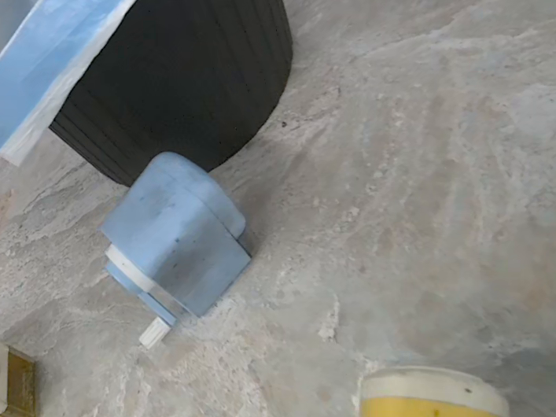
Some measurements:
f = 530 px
The image puts pixel <209, 60> at a depth of 32.8 centimeters.
Relative to the camera, pixel <356, 57> sits at a depth of 40.6 centimeters.
The camera depth at pixel <535, 248> is 31.7 centimeters.
